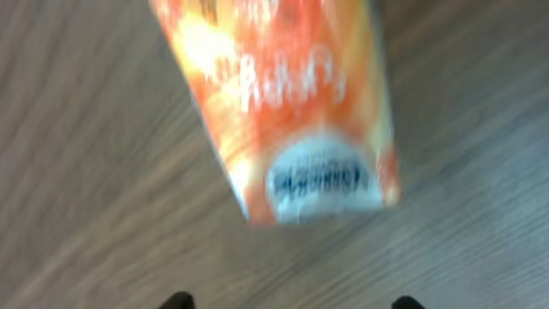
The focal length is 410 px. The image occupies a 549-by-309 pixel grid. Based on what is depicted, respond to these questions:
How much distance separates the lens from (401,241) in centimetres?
15.0

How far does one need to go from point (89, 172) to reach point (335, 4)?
0.408 feet

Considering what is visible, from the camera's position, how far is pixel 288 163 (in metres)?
0.12

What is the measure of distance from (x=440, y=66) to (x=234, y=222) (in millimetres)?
96

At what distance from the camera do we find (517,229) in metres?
0.14

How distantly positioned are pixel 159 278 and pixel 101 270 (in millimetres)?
30

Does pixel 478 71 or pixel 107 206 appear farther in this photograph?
pixel 107 206

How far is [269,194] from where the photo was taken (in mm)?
124

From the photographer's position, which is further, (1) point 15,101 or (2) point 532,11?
(1) point 15,101

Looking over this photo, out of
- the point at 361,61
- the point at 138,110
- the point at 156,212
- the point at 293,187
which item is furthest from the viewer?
the point at 156,212

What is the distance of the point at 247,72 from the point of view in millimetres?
107

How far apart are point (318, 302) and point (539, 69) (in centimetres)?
12.3

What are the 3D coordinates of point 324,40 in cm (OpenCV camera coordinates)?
(1.2, -2.7, 9.8)

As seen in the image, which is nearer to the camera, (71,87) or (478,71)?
(478,71)

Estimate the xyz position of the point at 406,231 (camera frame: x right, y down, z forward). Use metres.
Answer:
(0.050, 0.029, 0.148)

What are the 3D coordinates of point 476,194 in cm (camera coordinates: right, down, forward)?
(7.0, 1.4, 13.5)

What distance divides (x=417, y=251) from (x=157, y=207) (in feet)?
0.35

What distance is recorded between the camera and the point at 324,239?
15.8 centimetres

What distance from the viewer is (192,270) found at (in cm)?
18.2

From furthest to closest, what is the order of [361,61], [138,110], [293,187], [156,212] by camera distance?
[156,212]
[138,110]
[293,187]
[361,61]

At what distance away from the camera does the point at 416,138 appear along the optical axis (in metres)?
0.13

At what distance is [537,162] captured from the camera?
125 mm

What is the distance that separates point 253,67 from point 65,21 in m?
0.08
